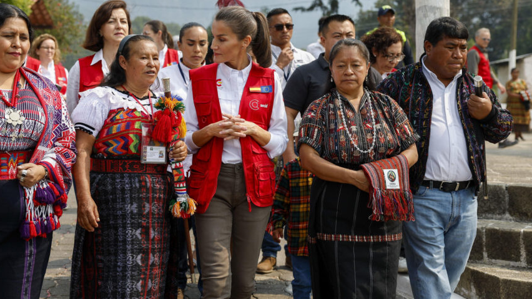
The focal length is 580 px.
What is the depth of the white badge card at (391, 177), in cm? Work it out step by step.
Edges: (391, 168), (391, 189)
Real size: about 11.6 cm
Size in pixels = 189 - 168 = 21 px
Distance from the camera = focal length * real size / size in pixels = 580 * 11.6 / 21 = 320.4 cm
